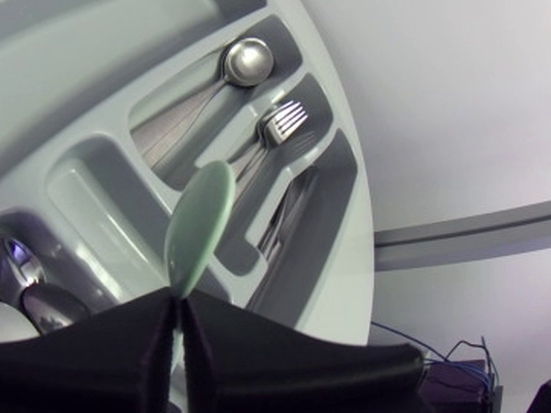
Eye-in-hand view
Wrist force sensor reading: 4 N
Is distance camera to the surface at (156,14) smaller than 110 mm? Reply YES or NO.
NO
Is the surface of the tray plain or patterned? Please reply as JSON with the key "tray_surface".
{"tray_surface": "plain"}
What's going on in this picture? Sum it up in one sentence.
A dark gripper holds a pale green utensil over a grey cutlery tray with metal spoons and forks sorted into its compartments.
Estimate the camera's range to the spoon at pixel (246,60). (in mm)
298
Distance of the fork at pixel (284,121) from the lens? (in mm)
335
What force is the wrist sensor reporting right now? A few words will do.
It reads 4 N.
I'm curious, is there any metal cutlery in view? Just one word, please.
Yes
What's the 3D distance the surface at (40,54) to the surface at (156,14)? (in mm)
117
